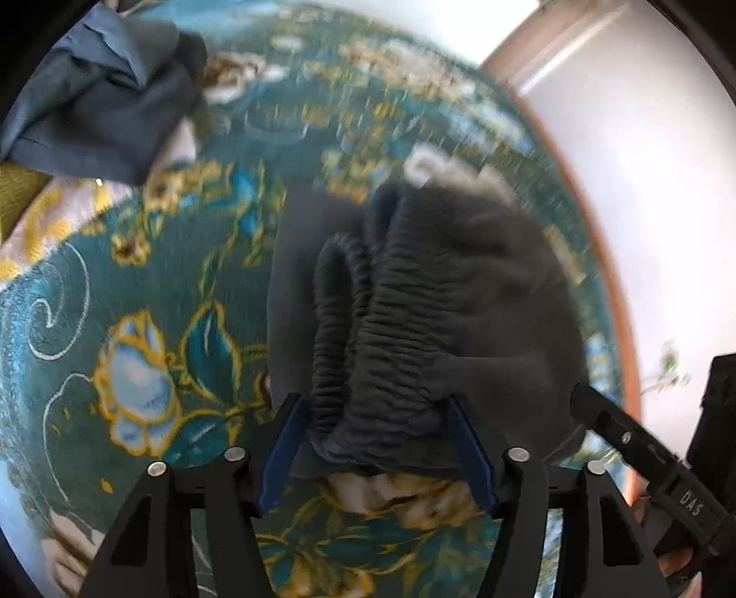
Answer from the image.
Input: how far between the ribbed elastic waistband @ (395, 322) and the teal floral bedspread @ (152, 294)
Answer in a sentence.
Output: The 3D distance between the ribbed elastic waistband @ (395, 322) and the teal floral bedspread @ (152, 294) comes to 17.2cm.
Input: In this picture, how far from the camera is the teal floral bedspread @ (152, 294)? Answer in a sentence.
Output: The teal floral bedspread @ (152, 294) appears at a camera distance of 15.5cm.
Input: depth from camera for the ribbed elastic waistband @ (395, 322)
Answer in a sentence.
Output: Relative to the camera, the ribbed elastic waistband @ (395, 322) sits at a depth of 11.6cm.
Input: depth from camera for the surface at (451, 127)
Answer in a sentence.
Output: In this image, the depth of the surface at (451, 127) is roughly 37.2cm.
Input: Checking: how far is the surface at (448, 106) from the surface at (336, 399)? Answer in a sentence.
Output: distance from the surface at (448, 106) to the surface at (336, 399) is roughly 54.1cm
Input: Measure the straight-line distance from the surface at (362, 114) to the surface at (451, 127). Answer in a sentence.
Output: The surface at (362, 114) and the surface at (451, 127) sit about 17.0cm from each other.
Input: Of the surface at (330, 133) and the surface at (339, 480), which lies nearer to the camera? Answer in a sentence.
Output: Depth-wise, of the surface at (330, 133) and the surface at (339, 480), the nearer is the surface at (339, 480).
